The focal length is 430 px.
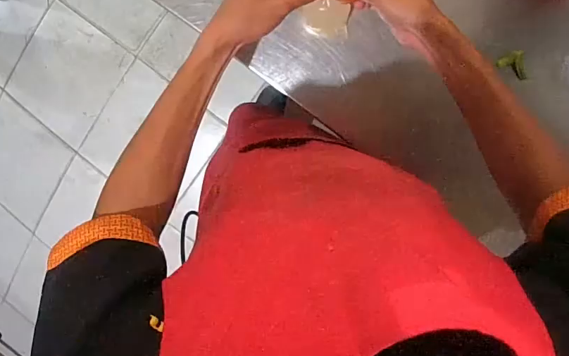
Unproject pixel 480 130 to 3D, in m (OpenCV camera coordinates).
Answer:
(0.194, -0.046, 0.397)

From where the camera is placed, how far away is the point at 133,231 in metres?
0.352

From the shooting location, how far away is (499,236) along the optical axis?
55.9cm

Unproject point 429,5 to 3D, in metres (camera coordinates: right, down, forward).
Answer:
(0.143, -0.167, 0.382)

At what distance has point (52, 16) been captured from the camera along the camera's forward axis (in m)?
1.355

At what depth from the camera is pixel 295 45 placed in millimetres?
522

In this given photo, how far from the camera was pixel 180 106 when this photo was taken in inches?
15.27

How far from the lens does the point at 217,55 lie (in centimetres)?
39.6

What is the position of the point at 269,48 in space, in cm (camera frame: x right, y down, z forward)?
(-1.8, -16.1, 52.4)

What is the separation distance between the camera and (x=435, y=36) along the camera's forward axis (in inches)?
15.26

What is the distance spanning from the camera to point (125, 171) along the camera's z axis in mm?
374

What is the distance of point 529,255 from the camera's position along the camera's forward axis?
34.1cm
